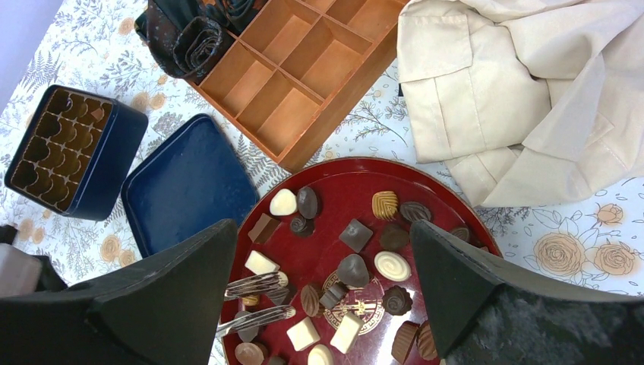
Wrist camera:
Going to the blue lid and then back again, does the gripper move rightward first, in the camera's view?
No.

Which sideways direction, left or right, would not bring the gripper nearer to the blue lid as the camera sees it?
Right.

